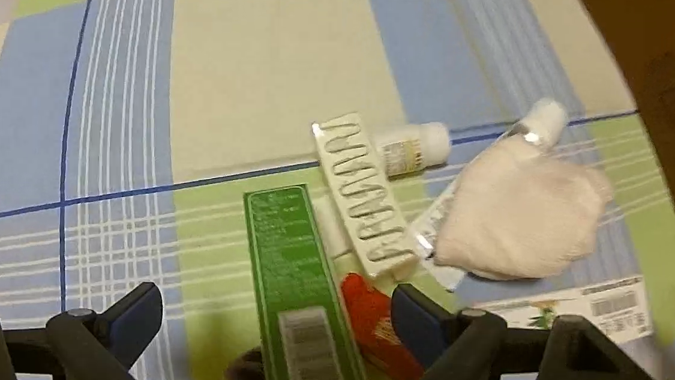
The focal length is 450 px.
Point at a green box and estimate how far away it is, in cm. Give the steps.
Pixel: (299, 281)
Edges: (257, 310), (341, 299)
Span in pixels = √((341 − 257)² + (310 − 299)²) = 85 px
Physical span ≈ 3.0 cm
Depth = focal length × physical span / span in pixels = 450 × 3.0 / 85 = 15.9 cm
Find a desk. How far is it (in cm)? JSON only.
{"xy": [264, 41], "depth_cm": 29.8}
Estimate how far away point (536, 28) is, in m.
0.31
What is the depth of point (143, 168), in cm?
26.4
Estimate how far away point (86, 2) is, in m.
0.32
